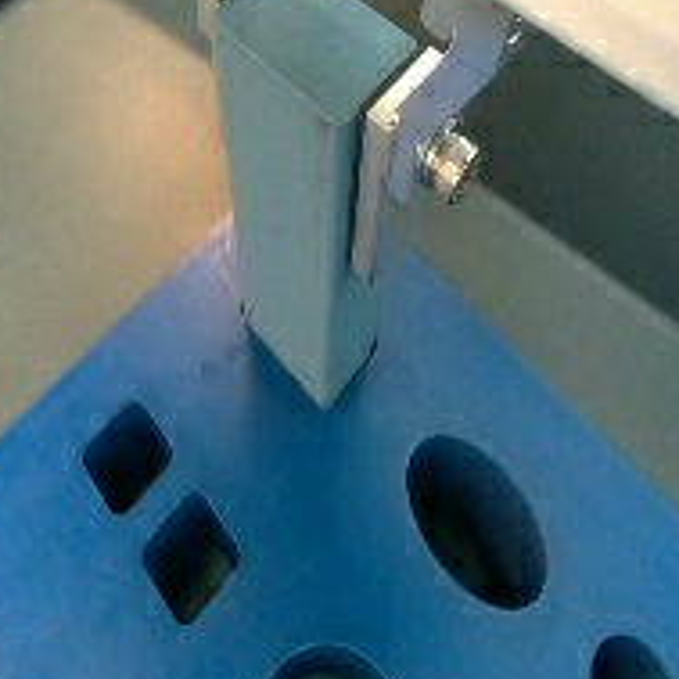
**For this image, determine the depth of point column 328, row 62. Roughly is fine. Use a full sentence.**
The range from the camera to point column 328, row 62 is 11 centimetres.

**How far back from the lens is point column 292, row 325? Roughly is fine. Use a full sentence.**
Point column 292, row 325 appears at a camera distance of 16 centimetres.

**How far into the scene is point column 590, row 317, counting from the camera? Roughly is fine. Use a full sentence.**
The image puts point column 590, row 317 at a depth of 27 centimetres.

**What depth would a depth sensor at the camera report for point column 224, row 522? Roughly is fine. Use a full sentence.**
The depth of point column 224, row 522 is 17 centimetres.

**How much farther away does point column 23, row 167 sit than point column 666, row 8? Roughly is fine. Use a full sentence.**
Taking point column 666, row 8 as the reference, point column 23, row 167 is farther away by 21 centimetres.

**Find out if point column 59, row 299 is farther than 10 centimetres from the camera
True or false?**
True

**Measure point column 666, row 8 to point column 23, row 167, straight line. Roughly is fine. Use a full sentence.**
The actual distance between point column 666, row 8 and point column 23, row 167 is close to 30 centimetres.

